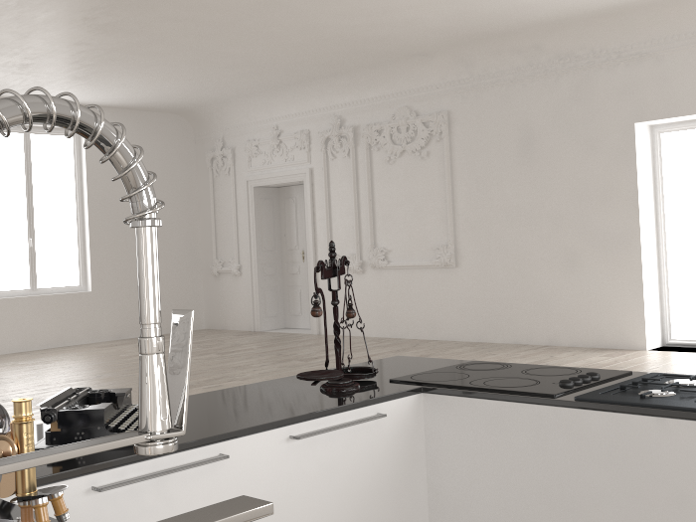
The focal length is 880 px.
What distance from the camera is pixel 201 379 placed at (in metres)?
9.42

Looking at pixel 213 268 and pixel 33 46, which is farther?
pixel 213 268

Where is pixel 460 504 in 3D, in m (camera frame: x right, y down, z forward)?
(0.35, 0.76, 2.77)

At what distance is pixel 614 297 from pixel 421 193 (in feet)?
10.2

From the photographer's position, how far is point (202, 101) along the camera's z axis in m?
14.2

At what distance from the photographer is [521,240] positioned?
36.6ft

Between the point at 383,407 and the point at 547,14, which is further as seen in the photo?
the point at 547,14

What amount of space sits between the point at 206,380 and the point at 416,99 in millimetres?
5141

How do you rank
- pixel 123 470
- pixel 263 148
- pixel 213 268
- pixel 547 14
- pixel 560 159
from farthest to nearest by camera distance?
pixel 213 268 → pixel 263 148 → pixel 560 159 → pixel 547 14 → pixel 123 470

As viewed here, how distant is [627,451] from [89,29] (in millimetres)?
8337

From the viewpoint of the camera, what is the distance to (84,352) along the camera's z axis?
12637mm

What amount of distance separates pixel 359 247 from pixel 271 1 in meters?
5.04

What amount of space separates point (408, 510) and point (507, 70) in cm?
914

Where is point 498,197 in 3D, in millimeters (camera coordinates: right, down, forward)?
(1938, -822, 11369)

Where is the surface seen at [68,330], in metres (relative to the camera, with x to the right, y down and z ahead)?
(-4.39, 1.09, 13.69)

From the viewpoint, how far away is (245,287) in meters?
14.9

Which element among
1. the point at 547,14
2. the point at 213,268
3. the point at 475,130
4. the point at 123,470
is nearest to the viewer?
the point at 123,470

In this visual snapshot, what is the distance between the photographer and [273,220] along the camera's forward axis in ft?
49.0

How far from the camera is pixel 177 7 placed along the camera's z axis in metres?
8.68

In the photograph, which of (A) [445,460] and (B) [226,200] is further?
(B) [226,200]

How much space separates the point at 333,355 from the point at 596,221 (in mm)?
3554

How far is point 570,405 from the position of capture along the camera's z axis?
250 cm

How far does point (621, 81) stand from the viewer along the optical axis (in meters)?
10.2
